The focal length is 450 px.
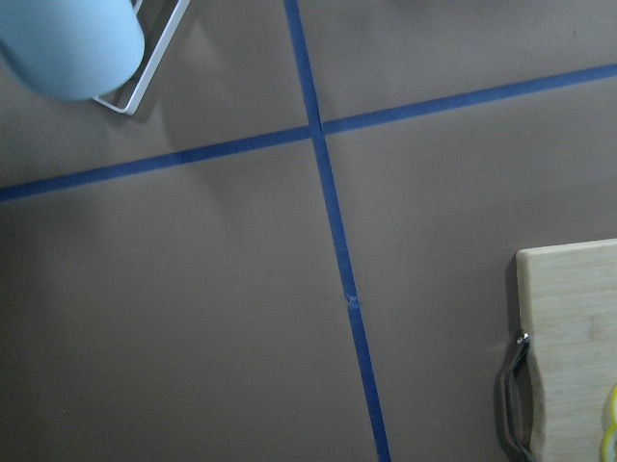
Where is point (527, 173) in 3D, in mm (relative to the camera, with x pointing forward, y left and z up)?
(342, -167, 46)

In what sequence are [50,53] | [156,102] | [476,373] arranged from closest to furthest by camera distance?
[50,53], [156,102], [476,373]

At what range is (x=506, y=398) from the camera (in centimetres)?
35.4

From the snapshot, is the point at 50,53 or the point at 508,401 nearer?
the point at 50,53

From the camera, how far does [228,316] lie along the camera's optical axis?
34.5 centimetres

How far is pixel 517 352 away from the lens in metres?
0.34

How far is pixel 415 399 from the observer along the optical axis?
1.162ft

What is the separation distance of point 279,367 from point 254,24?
0.849 feet

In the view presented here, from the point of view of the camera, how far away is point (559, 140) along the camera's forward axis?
341mm

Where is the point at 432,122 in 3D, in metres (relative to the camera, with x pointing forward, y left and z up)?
(0.337, -0.093, 0.084)

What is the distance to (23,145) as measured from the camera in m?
0.33

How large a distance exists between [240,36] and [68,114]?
0.14 meters

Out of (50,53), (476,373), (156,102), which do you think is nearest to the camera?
(50,53)

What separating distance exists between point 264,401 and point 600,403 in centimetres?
25.8

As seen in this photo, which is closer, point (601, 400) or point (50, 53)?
point (50, 53)

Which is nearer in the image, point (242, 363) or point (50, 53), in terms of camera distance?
point (50, 53)

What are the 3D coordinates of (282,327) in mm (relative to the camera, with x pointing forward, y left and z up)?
(347, 20, -73)

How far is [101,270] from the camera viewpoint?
1.113 ft

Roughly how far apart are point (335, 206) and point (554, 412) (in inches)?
9.05

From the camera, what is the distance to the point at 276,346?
1.141ft

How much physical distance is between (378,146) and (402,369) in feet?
0.57

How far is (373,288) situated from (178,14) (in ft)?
0.81

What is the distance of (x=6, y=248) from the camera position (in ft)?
1.10
